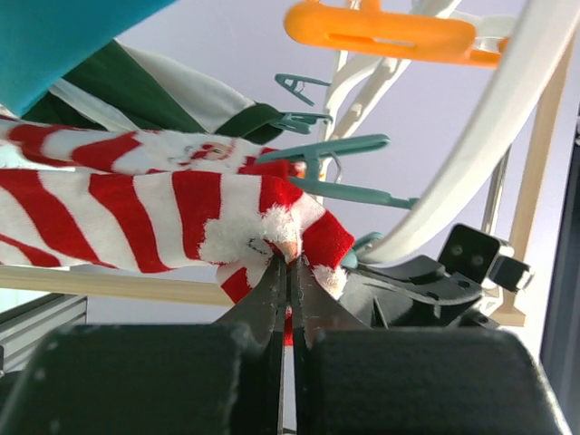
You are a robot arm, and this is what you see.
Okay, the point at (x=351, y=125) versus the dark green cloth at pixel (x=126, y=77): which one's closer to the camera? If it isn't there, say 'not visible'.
point at (x=351, y=125)
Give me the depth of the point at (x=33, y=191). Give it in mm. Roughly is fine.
173
